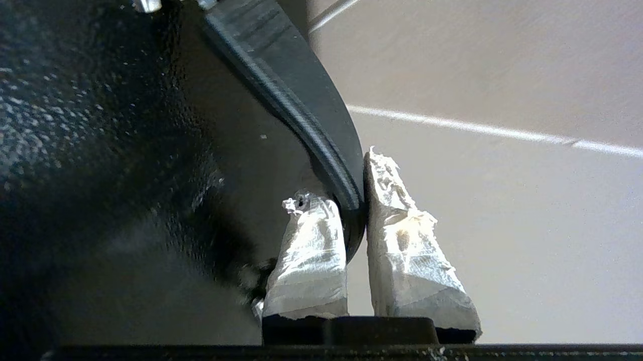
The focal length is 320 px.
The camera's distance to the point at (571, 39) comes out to 235mm.
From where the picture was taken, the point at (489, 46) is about 265mm away.
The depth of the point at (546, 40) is 243mm.
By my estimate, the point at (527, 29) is 239mm from the camera.
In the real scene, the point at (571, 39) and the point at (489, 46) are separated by 55mm, point to point.
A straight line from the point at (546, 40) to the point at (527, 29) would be 18mm long.
